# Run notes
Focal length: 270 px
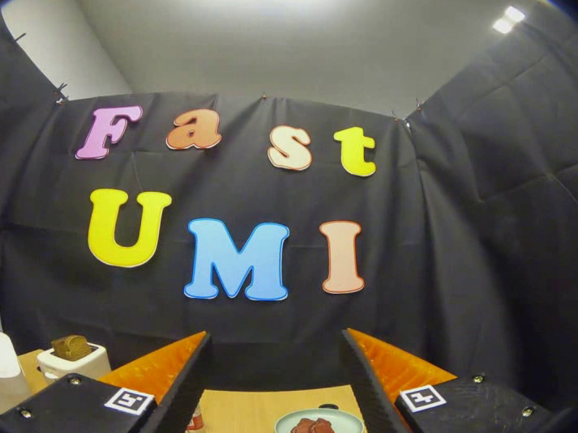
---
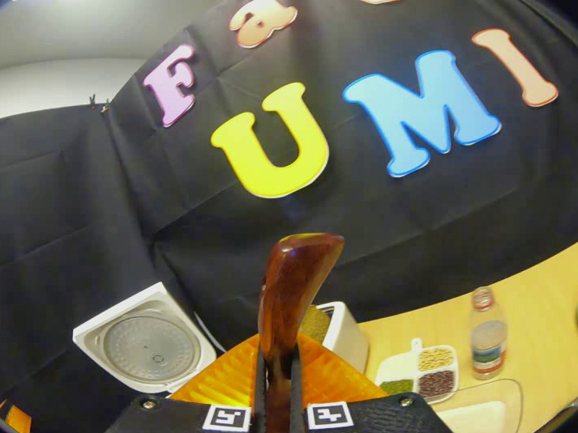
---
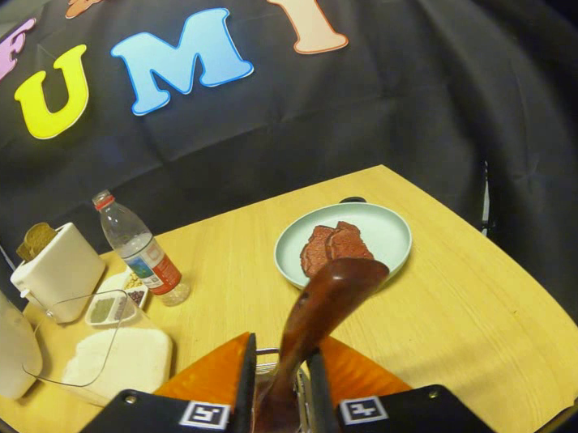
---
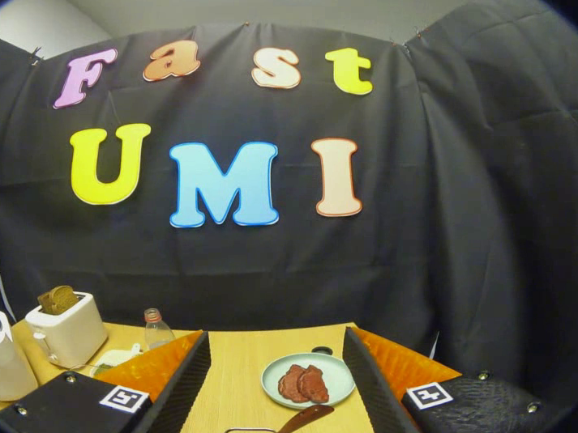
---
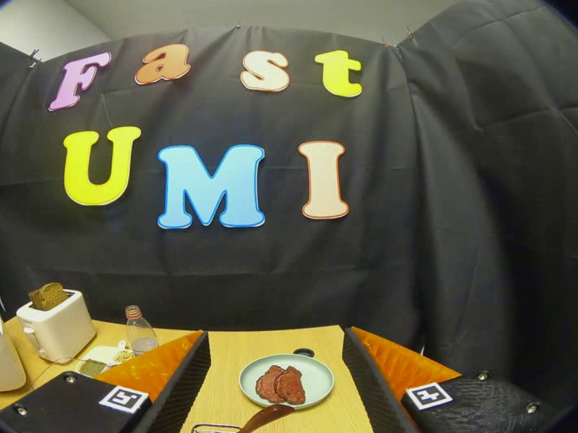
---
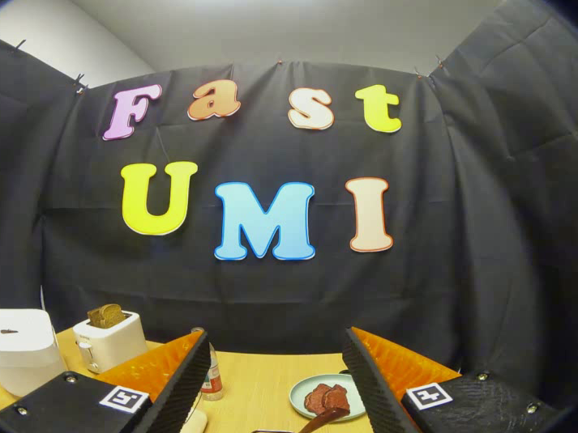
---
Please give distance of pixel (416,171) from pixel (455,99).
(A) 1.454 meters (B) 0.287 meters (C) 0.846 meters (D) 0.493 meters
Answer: D
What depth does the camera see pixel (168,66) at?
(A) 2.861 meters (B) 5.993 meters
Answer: A
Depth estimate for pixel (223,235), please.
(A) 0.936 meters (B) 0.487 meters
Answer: A
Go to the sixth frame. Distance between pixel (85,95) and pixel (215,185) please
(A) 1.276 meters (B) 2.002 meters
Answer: A
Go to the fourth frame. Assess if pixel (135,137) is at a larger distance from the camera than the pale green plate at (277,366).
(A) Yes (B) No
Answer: A
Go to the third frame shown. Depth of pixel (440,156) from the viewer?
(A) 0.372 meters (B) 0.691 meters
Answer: B
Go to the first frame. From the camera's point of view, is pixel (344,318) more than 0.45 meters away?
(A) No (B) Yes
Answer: B
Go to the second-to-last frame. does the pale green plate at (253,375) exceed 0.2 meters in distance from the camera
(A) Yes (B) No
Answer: A
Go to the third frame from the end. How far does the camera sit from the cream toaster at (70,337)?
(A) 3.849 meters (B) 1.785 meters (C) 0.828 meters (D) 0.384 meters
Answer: D
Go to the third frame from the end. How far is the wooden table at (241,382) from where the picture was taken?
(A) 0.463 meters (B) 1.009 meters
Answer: A
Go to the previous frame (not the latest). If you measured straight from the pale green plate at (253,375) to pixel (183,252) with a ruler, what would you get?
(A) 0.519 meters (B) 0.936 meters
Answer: A
